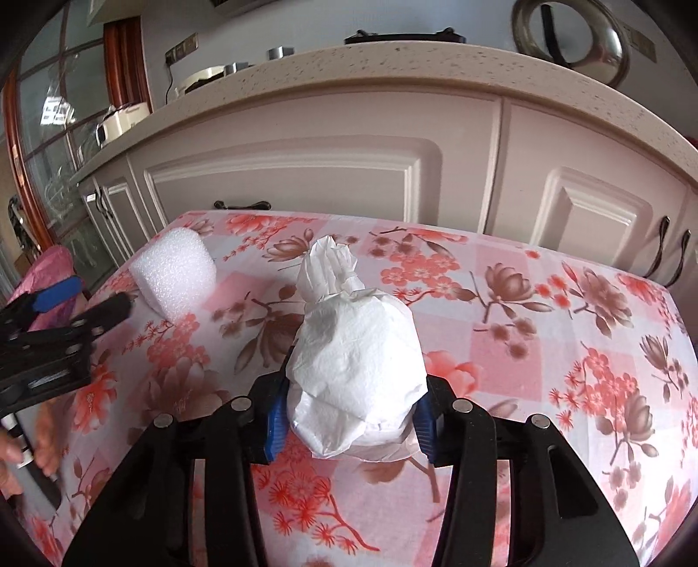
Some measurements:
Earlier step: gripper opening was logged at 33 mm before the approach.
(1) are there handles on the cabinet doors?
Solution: Yes, dark ones
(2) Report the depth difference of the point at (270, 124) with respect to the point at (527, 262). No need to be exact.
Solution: 6 cm
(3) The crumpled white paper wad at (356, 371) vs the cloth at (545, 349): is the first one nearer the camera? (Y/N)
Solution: Y
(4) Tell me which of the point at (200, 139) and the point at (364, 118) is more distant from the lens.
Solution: The point at (200, 139)
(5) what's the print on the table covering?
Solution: Red and brown flowers
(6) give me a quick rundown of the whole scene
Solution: A black gripper is holding or closing around a crumpled white wad above a floral-covered table. A white foam-like piece sits to the left, near another black gripper and part of a hand. Behind the table are pale kitchen cabinets with a speckled countertop.
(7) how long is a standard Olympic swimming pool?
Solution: An Olympic swimming pool is 50 metres long.
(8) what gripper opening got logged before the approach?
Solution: The logged gripper opening was 33 mm.
